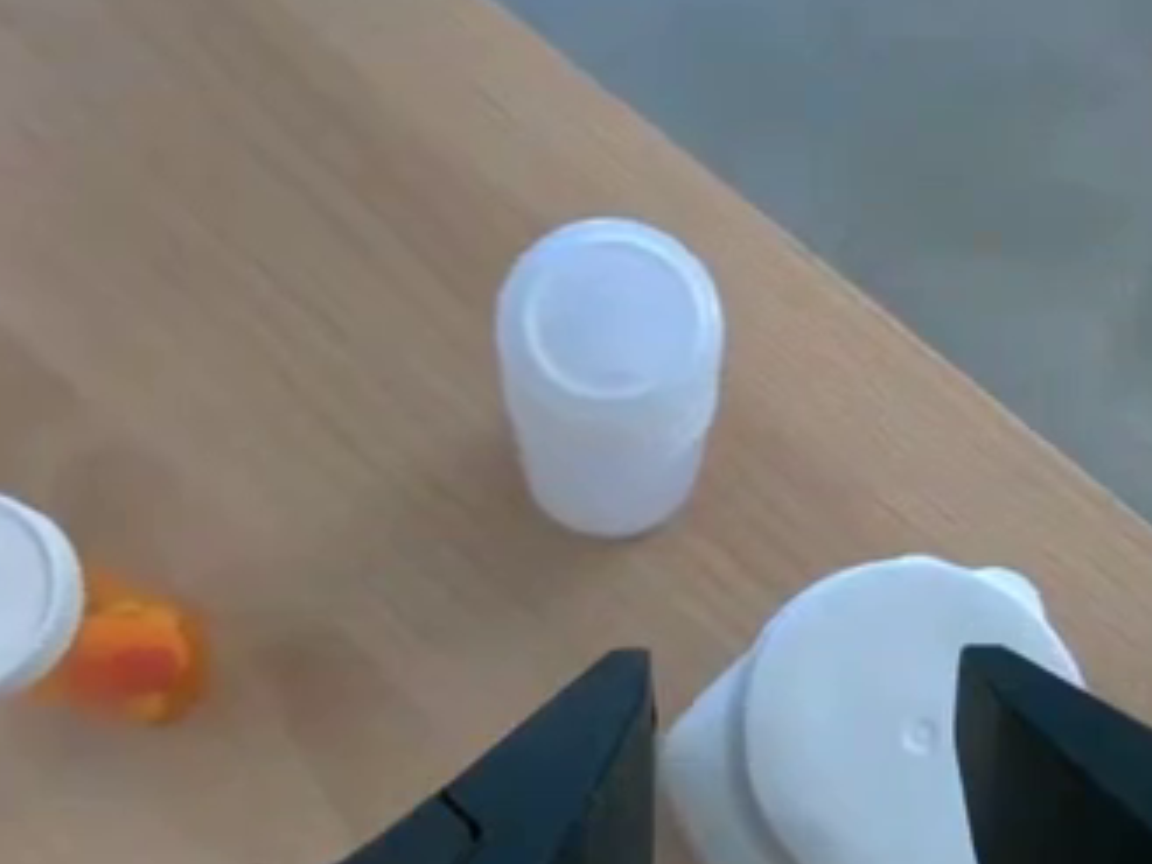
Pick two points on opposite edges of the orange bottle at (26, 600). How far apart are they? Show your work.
Actual span ≈ 2.2 cm
Edge pixels: (18, 694), (35, 513)
Span in pixels = √((35 - 18)² + (694 - 513)²) = 182 px
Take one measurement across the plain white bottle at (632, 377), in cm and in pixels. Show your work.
Actual span ≈ 3.2 cm
Edge pixels: (498, 377), (719, 377)
Span in pixels = 719 - 498 = 221 px
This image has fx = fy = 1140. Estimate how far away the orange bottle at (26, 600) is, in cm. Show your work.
Distance = focal length · actual span / span in pixels = 1140 · 2.2 / 182 = 13.8 cm
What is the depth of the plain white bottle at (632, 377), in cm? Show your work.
Distance = focal length · actual span / span in pixels = 1140 · 3.2 / 221 = 16.5 cm
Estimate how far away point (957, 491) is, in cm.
21.8
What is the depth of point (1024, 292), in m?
1.367
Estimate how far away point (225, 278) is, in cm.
21.6
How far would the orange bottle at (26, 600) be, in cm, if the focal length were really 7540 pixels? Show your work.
Distance = focal length · actual span / span in pixels = 7540 · 2.2 / 182 = 91.1 cm
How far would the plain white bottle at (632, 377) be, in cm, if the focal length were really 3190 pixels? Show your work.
Distance = focal length · actual span / span in pixels = 3190 · 3.2 / 221 = 46.2 cm
